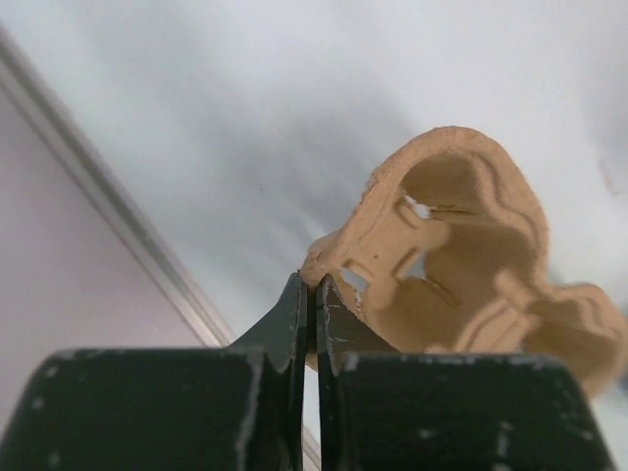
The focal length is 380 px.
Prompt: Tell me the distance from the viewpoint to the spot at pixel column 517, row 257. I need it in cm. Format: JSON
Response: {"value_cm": 17.5}

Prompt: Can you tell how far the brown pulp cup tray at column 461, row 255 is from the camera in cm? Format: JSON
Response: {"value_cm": 19.2}

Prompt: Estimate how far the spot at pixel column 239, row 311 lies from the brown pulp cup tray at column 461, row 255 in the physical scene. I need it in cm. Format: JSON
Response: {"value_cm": 13.2}

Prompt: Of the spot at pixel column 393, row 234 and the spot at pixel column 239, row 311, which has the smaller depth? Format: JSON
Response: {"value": "spot at pixel column 393, row 234"}

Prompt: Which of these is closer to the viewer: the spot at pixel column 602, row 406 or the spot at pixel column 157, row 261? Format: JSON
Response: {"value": "spot at pixel column 157, row 261"}

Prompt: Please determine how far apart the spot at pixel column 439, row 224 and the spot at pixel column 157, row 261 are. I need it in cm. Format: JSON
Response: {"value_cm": 16.1}

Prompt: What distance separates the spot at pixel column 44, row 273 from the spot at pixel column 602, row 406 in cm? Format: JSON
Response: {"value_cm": 37.1}

